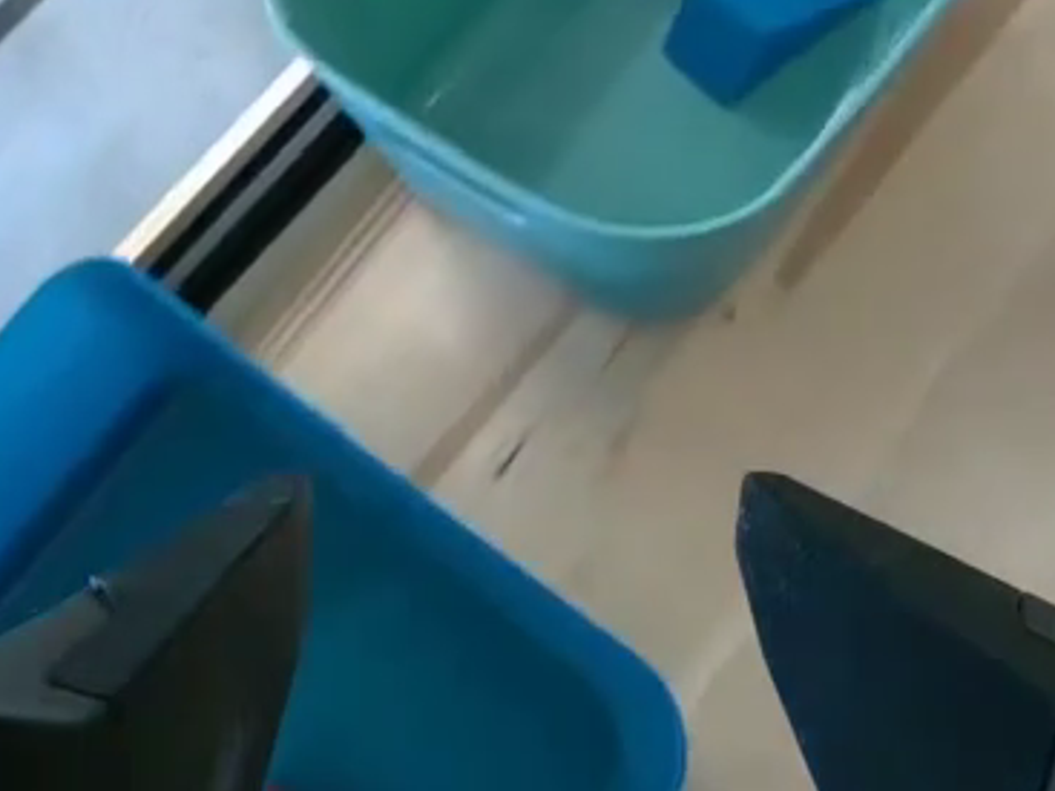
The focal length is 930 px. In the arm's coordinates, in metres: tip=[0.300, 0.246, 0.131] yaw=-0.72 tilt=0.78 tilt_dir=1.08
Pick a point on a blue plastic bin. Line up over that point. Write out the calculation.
Blue plastic bin: at (481, 734)
Where the gripper would land: (598, 611)
Offset right in the picture ~ -0.037 m
Offset up in the picture ~ -0.020 m
Picture right, in the arm's axes = (cos(yaw), sin(yaw)) = (cos(-0.72), sin(-0.72)) = (0.752, -0.659)
Picture up, in the arm's axes = (-sin(yaw), cos(yaw)) = (0.659, 0.752)
Move = offset right * picture right + offset up * picture up = -0.037 * (0.752, -0.659) + (-0.020) * (0.659, 0.752) = (-0.041, 0.009) m
Target = tip + move = (0.300, 0.246) + (-0.041, 0.009) = (0.259, 0.255) m
Length of the move = sqrt((-0.041)**2 + 0.009**2) = 0.042 m
Lined up already (within 0.02 m)? 0.042 >= 0.02, so no
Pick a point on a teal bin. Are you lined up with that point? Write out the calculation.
Teal bin: at (487, 47)
Where the gripper would land: (598, 611)
Offset right in the picture ~ -0.030 m
Offset up in the picture ~ 0.188 m
Picture right, in the arm's axes = (cos(yaw), sin(yaw)) = (cos(-0.72), sin(-0.72)) = (0.752, -0.659)
Picture up, in the arm's axes = (-sin(yaw), cos(yaw)) = (0.659, 0.752)
Move = offset right * picture right + offset up * picture up = -0.030 * (0.752, -0.659) + 0.188 * (0.659, 0.752) = (0.101, 0.161) m
Target = tip + move = (0.300, 0.246) + (0.101, 0.161) = (0.401, 0.407) m
Length of the move = sqrt(0.101**2 + 0.161**2) = 0.190 m
Lined up (within 0.02 m)? 0.190 >= 0.02, so no
